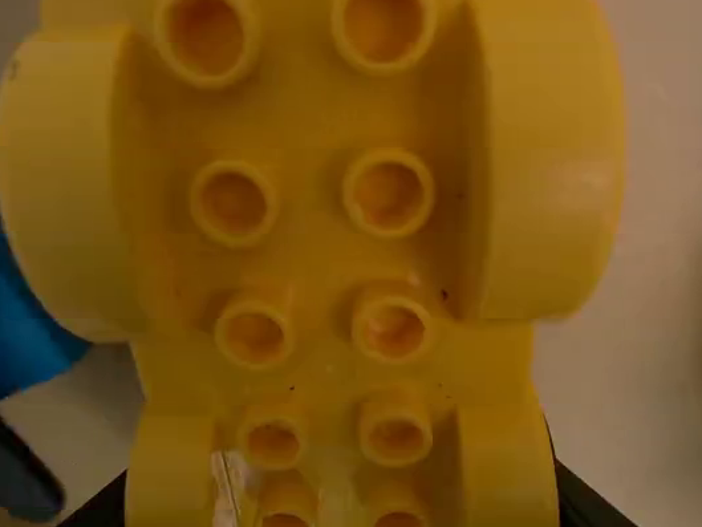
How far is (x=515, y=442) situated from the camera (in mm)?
64

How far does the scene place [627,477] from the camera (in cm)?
10.2

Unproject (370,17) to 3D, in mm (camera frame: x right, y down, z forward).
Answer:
(2, -23, 50)

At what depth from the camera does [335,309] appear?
6.1cm

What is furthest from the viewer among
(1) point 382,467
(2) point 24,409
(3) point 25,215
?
(2) point 24,409

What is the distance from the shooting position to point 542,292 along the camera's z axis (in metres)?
0.052

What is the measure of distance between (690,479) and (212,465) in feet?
0.307

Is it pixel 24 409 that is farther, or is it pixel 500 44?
pixel 24 409

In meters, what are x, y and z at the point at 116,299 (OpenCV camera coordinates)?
(-0.023, 0.004, 0.051)

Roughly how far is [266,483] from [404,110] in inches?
2.05

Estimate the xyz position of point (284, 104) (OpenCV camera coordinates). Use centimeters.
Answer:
(-0.7, -1.6, 5.2)

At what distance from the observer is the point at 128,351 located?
0.095 m

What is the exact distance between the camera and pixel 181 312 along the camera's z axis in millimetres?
60

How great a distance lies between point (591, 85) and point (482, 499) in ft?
0.154

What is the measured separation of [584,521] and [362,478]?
28 millimetres

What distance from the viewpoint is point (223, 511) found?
0.070m

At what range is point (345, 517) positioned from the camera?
0.074m

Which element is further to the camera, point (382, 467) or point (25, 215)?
point (382, 467)

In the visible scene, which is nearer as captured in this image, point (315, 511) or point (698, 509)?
point (315, 511)

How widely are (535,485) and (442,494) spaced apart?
1.3 cm

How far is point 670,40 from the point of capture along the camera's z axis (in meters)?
0.076

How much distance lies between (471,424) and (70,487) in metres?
0.091

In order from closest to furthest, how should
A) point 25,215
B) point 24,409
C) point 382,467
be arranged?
point 25,215, point 382,467, point 24,409
